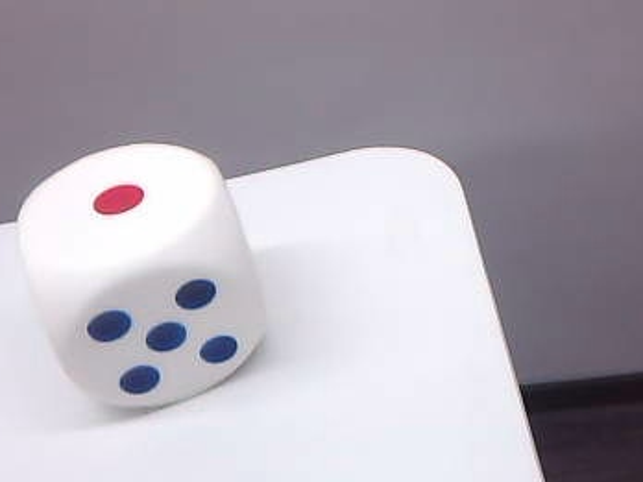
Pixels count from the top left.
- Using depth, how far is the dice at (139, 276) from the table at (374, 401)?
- 10.7 cm or so.
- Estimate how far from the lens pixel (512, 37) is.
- The depth is 76.3 cm.
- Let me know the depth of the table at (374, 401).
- It's roughly 34.3 cm from the lens.
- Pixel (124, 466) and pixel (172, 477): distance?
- Close to 2.2 cm.
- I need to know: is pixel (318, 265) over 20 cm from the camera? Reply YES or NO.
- YES
